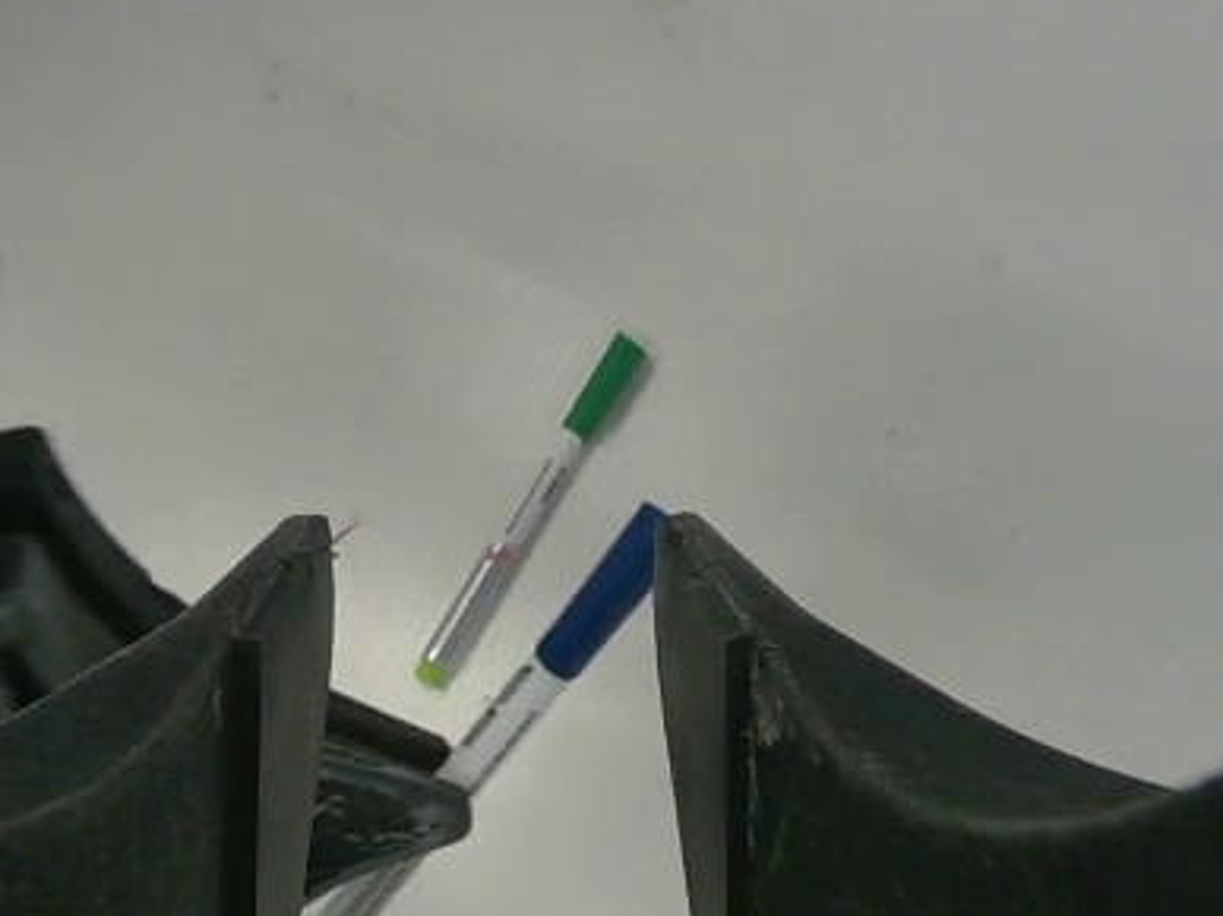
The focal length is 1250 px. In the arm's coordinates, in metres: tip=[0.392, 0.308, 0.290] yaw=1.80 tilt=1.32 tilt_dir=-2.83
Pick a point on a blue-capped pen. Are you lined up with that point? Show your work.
Blue-capped pen: at (529, 696)
Spot straight below the gripper: (755, 793)
Error right in the image ~ -0.027 m
Error up in the image ~ 0.003 m
Image right, in the arm's axes = (cos(yaw), sin(yaw)) = (cos(1.80), sin(1.80)) = (-0.227, 0.974)
Image up, in the arm's axes = (-sin(yaw), cos(yaw)) = (-0.974, -0.227)
Move = error right * image right + error up * image up = -0.027 * (-0.227, 0.974) + 0.003 * (-0.974, -0.227) = (0.003, -0.027) m
Goal = tip + move = (0.392, 0.308) + (0.003, -0.027) = (0.395, 0.281) m
Length of the move = sqrt(0.003**2 + (-0.027)**2) = 0.027 m
Lined up (within 0.02 m)? 0.027 >= 0.02, so no
